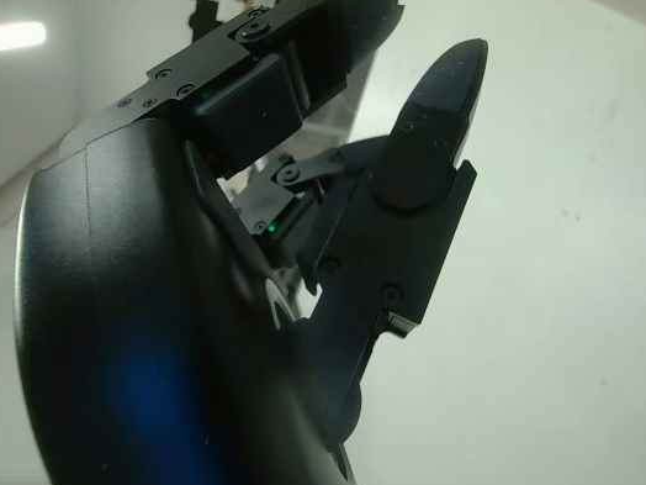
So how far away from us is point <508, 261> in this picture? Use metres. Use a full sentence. Point <508, 261> has a depth from the camera of 0.339 m.
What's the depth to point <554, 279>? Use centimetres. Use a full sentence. The distance from the camera to point <554, 279> is 29.7 cm.
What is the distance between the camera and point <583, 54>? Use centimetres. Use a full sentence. The distance from the camera to point <583, 54> is 27.0 cm.
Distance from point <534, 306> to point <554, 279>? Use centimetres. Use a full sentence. Measured point to point, point <554, 279> and point <534, 306> are 3.0 cm apart.
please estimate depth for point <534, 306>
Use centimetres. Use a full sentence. From the lens, point <534, 306> is about 31.4 cm away.
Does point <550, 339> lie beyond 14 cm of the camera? yes
